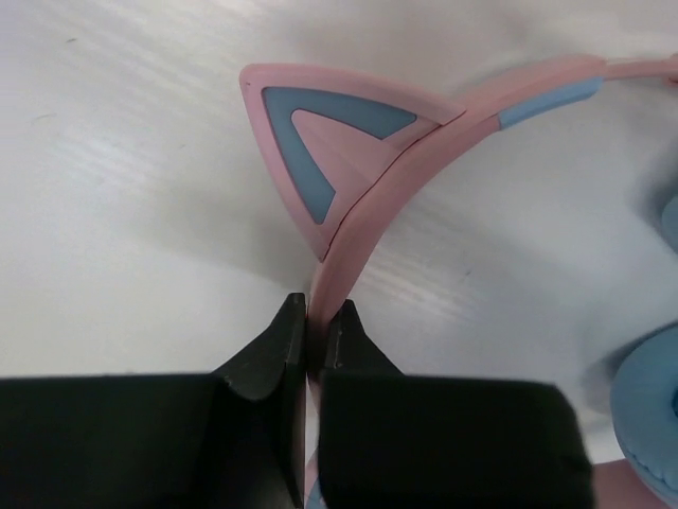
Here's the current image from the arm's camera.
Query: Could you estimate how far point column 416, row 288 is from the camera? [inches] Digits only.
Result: 6.5
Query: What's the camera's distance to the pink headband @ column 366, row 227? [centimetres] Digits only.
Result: 11.2
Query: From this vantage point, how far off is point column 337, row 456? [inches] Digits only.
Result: 1.2
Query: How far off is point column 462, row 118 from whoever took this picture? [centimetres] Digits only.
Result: 10.1
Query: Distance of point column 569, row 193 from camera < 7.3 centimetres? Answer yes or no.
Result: no
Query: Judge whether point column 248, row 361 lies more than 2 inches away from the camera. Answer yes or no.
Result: yes
